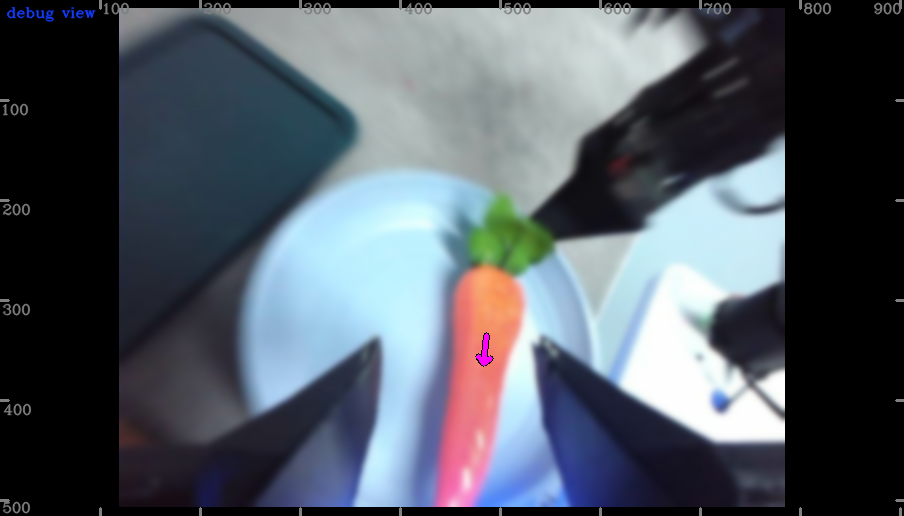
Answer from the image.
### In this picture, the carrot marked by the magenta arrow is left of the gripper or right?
Right, I think.

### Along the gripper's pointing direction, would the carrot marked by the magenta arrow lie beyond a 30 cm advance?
No.

